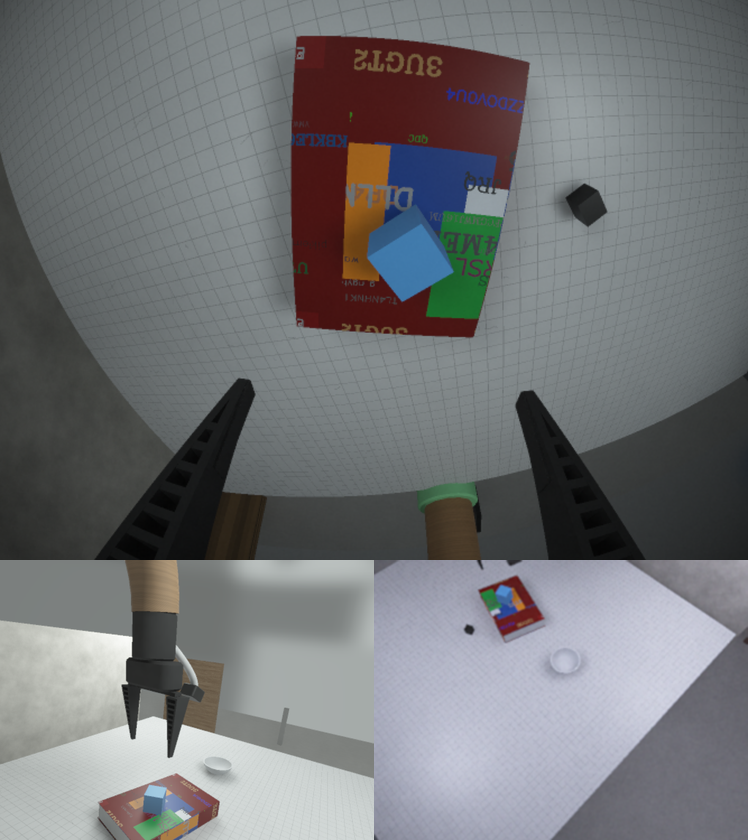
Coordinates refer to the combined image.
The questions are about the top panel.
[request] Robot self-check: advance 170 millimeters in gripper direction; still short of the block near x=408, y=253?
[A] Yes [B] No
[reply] [B]
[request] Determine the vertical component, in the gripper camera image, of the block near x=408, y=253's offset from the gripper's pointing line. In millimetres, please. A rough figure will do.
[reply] 14 millimeters up
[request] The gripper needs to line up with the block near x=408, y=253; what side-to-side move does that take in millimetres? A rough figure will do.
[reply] 9 millimeters right
